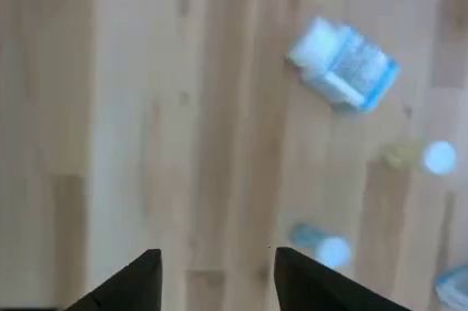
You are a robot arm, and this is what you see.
Ignoring sideways offset, the white cap located at (439, 153) is ahead of the fingertips along the tool axis by 7.4in.
Measured sideways from the fingers, the position of the white-capped bottle located at (351, 71) is 4.9in right.
Compared with the jaws, the white cap located at (439, 153) is off to the right.
To be level with the white-capped bottle located at (351, 71), the gripper must still advance 8.4in.
